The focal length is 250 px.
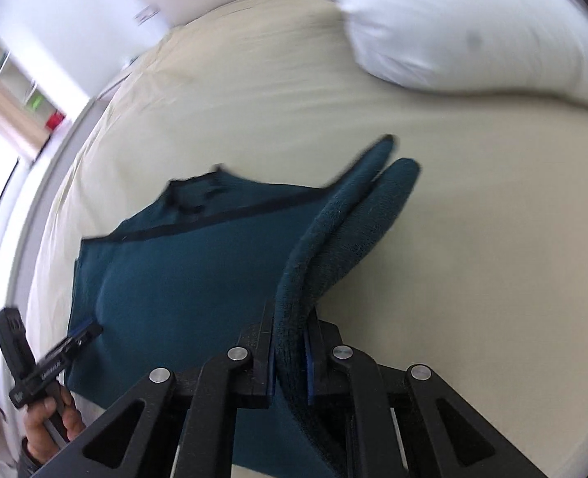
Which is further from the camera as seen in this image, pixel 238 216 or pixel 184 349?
pixel 238 216

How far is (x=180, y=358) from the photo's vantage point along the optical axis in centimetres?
21.6

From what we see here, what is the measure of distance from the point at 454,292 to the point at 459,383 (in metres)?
0.082

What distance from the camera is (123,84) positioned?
74.3 cm

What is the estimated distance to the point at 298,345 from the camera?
8.8 cm

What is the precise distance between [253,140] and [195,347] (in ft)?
0.867

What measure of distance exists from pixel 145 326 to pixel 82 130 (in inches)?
66.20

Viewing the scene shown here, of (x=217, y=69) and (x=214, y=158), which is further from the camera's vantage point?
(x=217, y=69)

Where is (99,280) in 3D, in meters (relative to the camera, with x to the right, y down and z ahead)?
(-0.283, 0.062, 0.288)

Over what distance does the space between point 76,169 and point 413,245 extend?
80.8cm

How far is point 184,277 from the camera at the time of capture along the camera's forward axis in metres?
0.251

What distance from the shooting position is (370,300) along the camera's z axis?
0.673 ft

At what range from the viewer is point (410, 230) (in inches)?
8.68

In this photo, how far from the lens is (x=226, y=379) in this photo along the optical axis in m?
0.063

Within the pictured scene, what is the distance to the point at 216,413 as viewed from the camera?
49 millimetres

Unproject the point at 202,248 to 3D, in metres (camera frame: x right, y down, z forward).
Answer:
(-0.097, 0.010, 0.258)

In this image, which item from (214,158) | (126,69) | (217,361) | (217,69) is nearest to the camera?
(217,361)

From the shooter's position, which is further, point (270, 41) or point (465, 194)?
point (270, 41)

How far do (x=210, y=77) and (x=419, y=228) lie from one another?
1.729 ft

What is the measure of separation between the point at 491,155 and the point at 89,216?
25.64 inches

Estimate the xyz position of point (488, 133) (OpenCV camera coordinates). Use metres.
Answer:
(0.248, -0.132, 0.231)

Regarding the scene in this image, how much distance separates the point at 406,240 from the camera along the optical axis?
21.8 cm

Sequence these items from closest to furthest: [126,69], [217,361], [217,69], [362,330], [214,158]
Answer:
[217,361]
[362,330]
[214,158]
[217,69]
[126,69]
